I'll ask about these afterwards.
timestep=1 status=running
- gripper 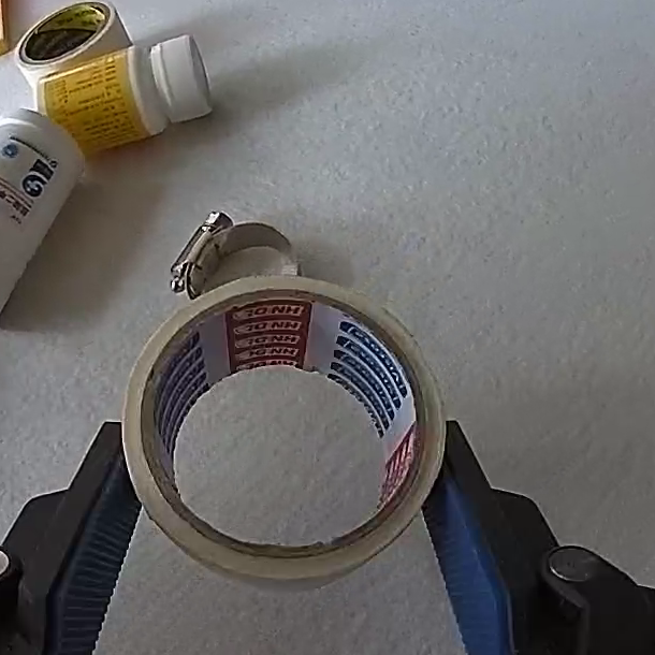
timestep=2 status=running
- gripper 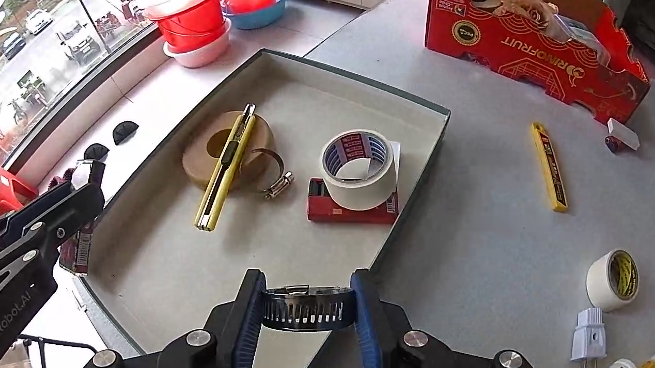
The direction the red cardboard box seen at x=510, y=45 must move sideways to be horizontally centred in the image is left.
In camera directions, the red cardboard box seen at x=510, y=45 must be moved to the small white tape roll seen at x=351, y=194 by 0.20 meters to the left, 0.17 meters down and 0.07 meters back.
